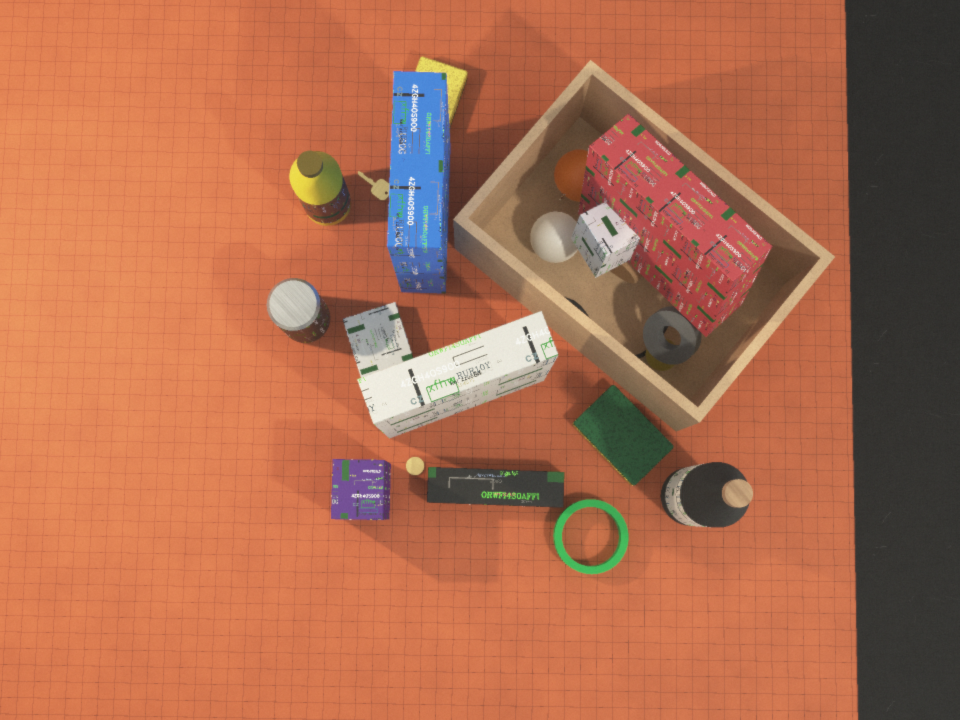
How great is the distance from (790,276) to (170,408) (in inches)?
32.64

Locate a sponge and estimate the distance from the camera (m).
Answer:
[623,435], 1.619 m

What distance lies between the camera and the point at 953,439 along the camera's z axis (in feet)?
7.663

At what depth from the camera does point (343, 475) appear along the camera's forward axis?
1510 mm

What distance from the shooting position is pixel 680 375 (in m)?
1.651

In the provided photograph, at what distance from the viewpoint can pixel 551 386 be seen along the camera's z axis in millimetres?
1650

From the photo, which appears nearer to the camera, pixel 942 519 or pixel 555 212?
pixel 555 212

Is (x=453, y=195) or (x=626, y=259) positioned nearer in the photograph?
(x=626, y=259)

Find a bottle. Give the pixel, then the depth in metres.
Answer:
(320, 187), 1.521 metres

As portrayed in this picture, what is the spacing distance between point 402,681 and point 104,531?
1.417ft

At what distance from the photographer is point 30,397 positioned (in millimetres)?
1643

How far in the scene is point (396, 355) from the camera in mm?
1625

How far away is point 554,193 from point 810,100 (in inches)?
14.68

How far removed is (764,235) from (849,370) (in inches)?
9.11

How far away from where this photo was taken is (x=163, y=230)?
167.1 cm

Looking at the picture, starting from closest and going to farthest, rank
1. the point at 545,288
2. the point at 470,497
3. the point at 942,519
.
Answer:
1. the point at 545,288
2. the point at 470,497
3. the point at 942,519

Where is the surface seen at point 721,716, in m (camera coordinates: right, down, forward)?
(0.309, 0.456, 1.602)

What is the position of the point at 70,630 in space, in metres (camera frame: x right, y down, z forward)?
(-0.526, 0.347, 1.607)

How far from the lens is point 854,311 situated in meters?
2.363
